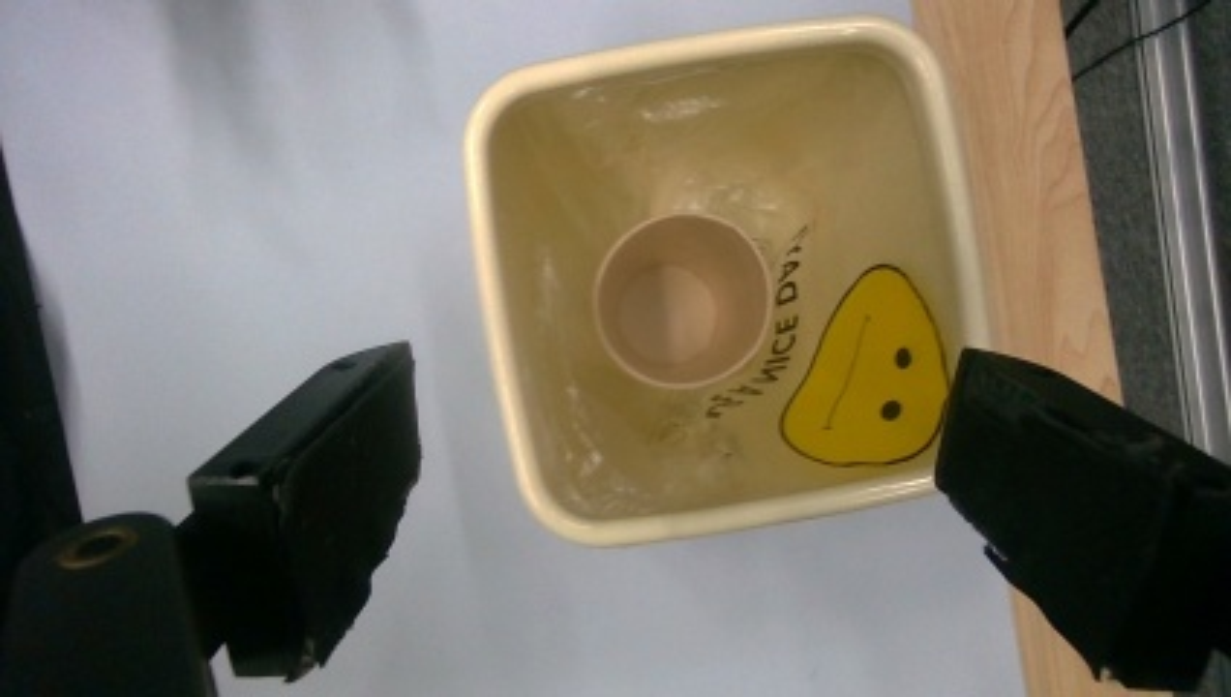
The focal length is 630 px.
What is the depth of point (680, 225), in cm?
27.5
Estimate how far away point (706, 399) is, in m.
0.281
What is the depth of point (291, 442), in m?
0.065
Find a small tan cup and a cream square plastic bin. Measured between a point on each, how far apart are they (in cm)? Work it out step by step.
Small tan cup: at (683, 300), depth ≈ 33.9 cm
Cream square plastic bin: at (698, 88), depth ≈ 22.3 cm
Offset across the image ≈ 6.7 cm
Depth offset = 33.9 - 22.3 = 11.6 cm
Straight-line distance = √(offset across the image² + depth offset²) = √(6.7² + 11.6²) = 13.4 cm
